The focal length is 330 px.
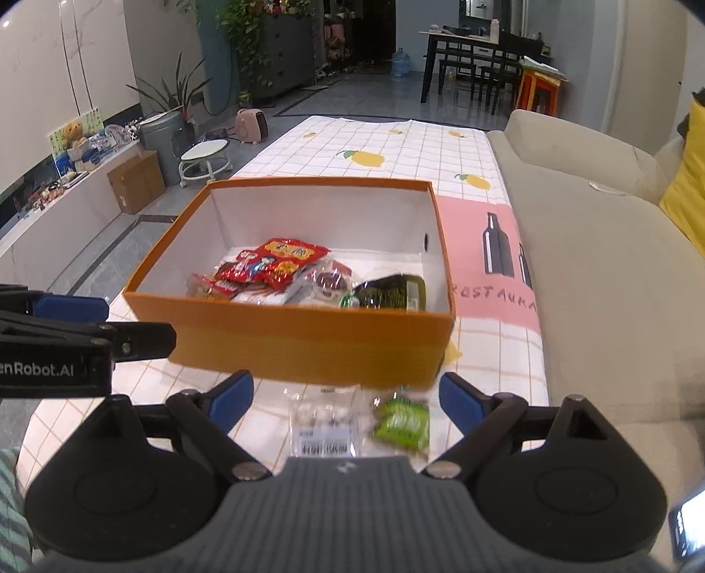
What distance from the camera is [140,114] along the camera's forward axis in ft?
5.234

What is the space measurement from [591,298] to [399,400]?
0.356 meters

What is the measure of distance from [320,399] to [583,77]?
2.679 meters

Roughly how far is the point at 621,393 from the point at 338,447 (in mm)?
348

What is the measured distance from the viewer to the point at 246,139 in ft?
6.402

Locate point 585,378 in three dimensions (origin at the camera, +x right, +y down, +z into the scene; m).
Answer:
(0.288, 0.097, 0.319)

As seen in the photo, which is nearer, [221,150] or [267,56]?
[221,150]

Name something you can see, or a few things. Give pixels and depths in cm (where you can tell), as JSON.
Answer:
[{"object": "clear-wrapped dark round sweet", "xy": [328, 280]}, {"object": "dark green seaweed-like pouch", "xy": [392, 293], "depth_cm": 37.0}, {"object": "small green crinkled packet", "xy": [403, 423], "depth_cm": 24.8}, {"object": "red cartoon-printed bag", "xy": [276, 260], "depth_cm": 38.2}, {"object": "barcode label", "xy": [322, 426], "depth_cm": 28.2}]

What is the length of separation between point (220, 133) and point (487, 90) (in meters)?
2.790

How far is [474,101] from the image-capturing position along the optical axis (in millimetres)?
2986

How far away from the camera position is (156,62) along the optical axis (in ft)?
5.018

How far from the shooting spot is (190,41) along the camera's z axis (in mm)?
1730

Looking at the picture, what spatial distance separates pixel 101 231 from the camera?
1.354 metres

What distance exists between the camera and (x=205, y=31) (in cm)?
182.2

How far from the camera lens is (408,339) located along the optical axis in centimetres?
25.0

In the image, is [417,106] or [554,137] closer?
[554,137]

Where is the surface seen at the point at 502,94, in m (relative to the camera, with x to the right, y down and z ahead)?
(1.756, -2.319, 2.947)

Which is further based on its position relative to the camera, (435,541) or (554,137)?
(554,137)
